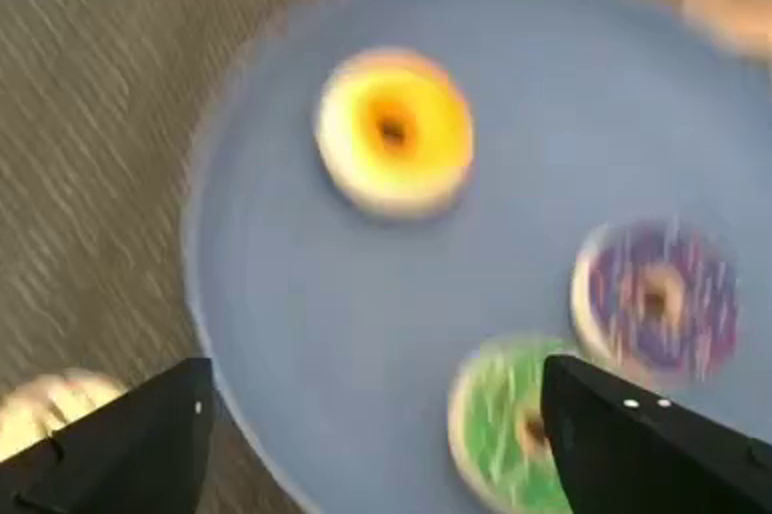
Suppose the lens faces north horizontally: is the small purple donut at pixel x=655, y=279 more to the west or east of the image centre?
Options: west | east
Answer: east
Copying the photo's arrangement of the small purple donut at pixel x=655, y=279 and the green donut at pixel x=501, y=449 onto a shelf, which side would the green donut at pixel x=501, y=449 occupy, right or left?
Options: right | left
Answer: left
